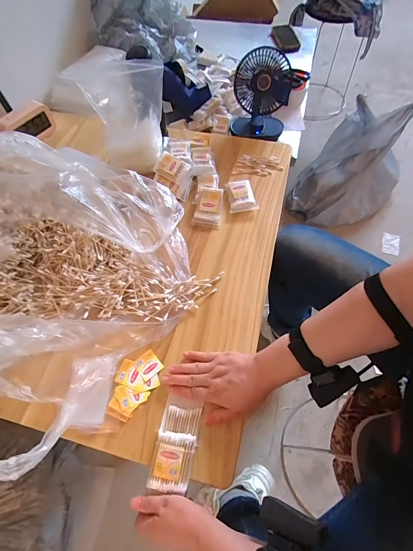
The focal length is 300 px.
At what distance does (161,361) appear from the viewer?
0.52 meters

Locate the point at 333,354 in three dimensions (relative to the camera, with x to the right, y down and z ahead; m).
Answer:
(0.171, 0.105, 0.397)

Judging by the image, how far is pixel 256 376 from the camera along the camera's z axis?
446 mm

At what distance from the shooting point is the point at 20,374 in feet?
1.57

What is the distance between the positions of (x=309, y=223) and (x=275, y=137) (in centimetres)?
52.2

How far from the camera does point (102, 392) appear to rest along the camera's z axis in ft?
1.64

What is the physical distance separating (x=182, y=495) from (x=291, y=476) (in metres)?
0.57

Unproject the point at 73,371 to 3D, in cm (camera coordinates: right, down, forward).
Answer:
(-22.3, 16.1, 49.7)

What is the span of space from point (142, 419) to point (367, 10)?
71.58 inches

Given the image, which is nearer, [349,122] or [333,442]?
[333,442]

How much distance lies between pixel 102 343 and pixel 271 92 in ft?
2.82

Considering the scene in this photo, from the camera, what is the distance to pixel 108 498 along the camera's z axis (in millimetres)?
851

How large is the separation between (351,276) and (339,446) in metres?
0.30

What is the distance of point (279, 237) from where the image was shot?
61.8cm

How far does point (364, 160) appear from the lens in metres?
1.11

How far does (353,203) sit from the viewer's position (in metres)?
1.21

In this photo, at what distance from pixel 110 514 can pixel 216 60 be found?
150.9 centimetres

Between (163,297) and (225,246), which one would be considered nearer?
(163,297)

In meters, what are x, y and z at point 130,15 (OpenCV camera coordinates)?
(-0.266, -0.910, 1.038)

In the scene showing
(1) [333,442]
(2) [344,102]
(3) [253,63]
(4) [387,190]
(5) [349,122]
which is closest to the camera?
(1) [333,442]

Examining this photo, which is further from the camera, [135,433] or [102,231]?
[102,231]

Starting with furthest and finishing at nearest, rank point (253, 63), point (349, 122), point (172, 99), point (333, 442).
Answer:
point (349, 122), point (172, 99), point (253, 63), point (333, 442)

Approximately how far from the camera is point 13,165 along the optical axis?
0.56m
